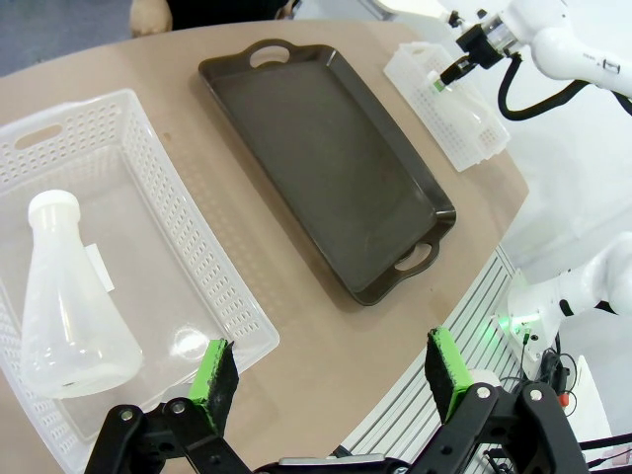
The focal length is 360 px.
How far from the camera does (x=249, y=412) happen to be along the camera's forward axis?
0.325 metres

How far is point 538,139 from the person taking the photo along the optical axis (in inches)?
50.80

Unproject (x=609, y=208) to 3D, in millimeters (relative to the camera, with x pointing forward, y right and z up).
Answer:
(1169, 1274, 143)

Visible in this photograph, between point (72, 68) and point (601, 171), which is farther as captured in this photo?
point (601, 171)

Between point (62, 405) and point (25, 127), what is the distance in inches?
9.78

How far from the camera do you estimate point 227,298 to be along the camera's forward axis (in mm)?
314

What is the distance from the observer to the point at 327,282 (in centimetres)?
42.7

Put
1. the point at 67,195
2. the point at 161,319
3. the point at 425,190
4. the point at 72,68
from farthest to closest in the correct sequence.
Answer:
the point at 425,190 → the point at 72,68 → the point at 161,319 → the point at 67,195

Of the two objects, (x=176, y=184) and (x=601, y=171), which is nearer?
(x=176, y=184)

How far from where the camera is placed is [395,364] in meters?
0.436

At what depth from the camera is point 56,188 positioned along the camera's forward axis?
297 mm

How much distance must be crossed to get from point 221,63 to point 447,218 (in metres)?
0.425

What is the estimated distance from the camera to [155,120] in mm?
385

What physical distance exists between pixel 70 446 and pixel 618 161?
5.722 ft

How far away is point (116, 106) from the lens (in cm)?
29.9

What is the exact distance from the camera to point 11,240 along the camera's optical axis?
0.256m

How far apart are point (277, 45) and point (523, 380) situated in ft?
3.153

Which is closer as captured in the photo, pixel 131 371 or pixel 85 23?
pixel 131 371

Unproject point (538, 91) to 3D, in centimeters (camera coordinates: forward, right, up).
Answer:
(119.5, 93.0, 62.7)

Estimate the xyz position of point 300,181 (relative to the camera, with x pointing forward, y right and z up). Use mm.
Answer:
(460, -19, 79)

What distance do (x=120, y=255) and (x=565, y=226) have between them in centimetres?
169.4

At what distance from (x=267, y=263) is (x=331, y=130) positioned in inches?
9.61

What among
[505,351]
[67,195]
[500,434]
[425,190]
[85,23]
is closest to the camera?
[500,434]
